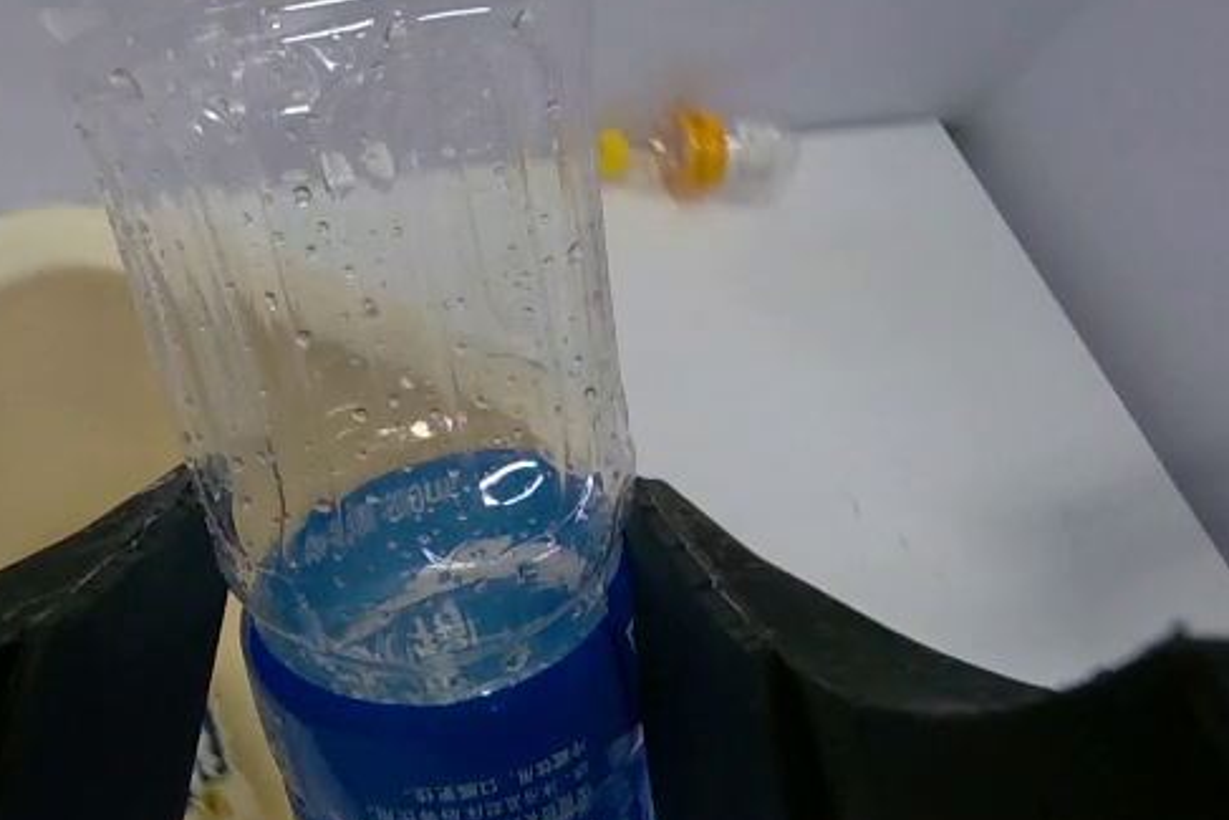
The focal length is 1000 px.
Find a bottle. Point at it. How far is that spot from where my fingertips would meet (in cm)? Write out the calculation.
Where the fingertips would meet: pixel (426, 491), depth ≈ 14.9 cm
Bottle: pixel (695, 157), depth ≈ 68.2 cm
Forward = object depth - fingertip depth = 68.2 - 14.9 = 53.3 cm
Right of the fingertips ≈ 16.3 cm
Down from the fingertips ≈ -17.0 cm
Distance = √(forward² + right² + down²) = √(53.3² + 16.3² + (-17.0)²) = 58.3 cm
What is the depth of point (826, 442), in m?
0.655
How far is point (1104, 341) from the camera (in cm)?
80.7
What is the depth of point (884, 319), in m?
0.726
